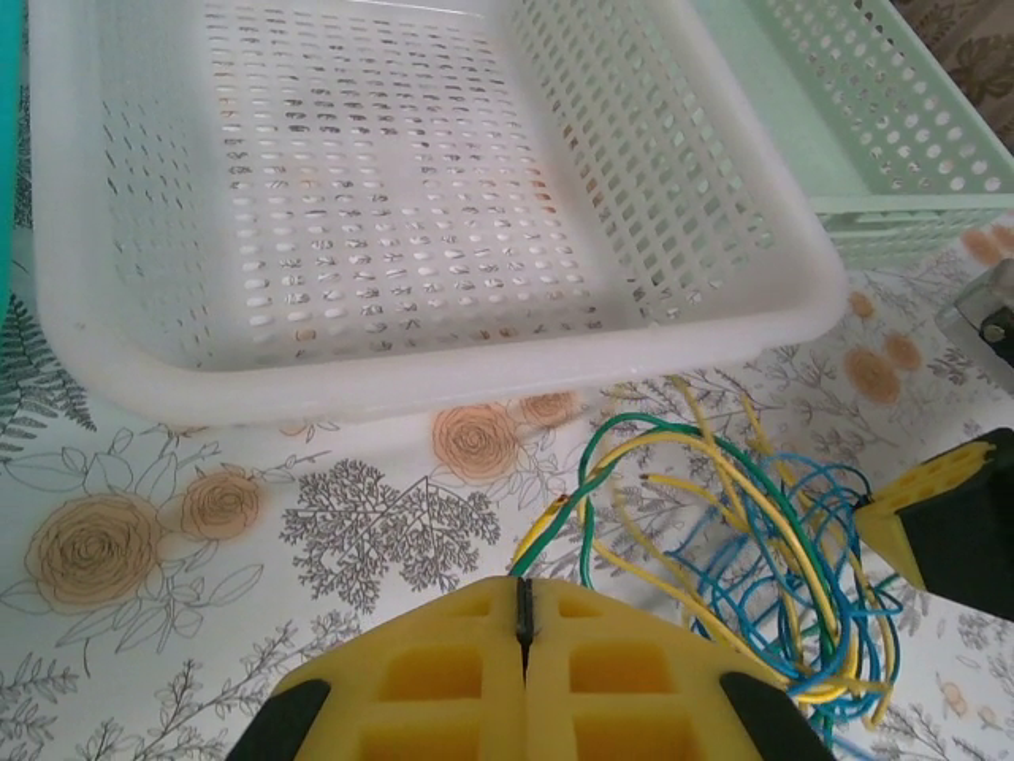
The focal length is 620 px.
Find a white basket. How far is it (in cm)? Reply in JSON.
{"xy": [314, 206], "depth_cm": 30.1}
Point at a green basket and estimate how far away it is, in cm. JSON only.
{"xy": [899, 167], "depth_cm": 44.8}
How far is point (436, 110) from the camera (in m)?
0.362
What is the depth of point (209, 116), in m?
0.306
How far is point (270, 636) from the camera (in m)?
0.216
